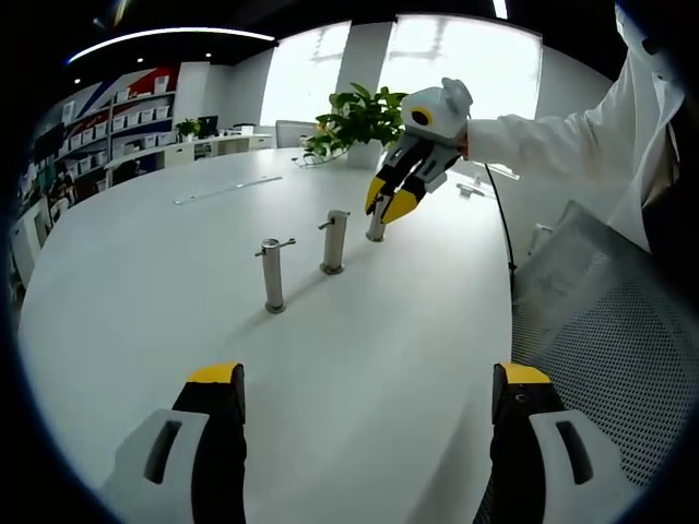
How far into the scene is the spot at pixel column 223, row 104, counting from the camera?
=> 3.510m
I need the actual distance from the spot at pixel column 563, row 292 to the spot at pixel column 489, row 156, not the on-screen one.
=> 0.207m
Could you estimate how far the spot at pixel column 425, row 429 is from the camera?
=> 0.120m
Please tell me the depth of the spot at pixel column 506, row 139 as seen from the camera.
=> 0.234m
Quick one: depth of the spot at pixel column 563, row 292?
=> 0.213m
